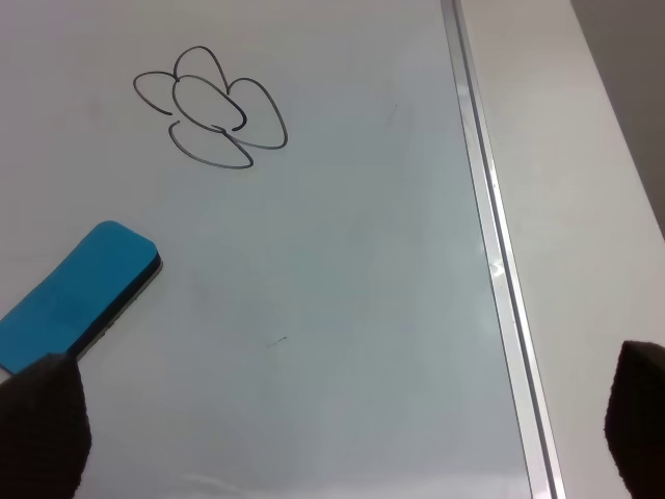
Query: If the gripper moved sideways into the eraser at pixel <79, 303>, which side of the gripper, left or right, would trail behind the contact, as the camera sees it?
Result: right
Query: If the image were rotated a full 360 degrees, which side would the eraser at pixel <79, 303> be on, left or right?
Result: left
